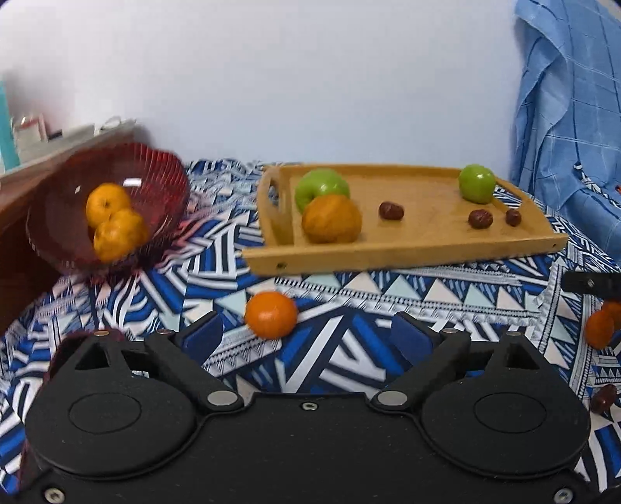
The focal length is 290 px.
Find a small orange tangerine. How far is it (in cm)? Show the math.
Location: (270, 315)
Edges: (244, 315), (297, 315)
Size in pixels = 297 - 244 = 53 px
Physical size ≈ 3.5 cm
Depth = focal length × physical size / size in pixels = 290 × 3.5 / 53 = 19.2 cm
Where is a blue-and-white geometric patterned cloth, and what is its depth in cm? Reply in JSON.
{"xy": [339, 349], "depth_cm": 18.3}
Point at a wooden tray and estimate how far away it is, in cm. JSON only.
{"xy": [430, 214], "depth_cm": 32.7}
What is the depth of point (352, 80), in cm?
53.3
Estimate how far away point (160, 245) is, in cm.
27.3
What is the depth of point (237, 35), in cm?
46.7
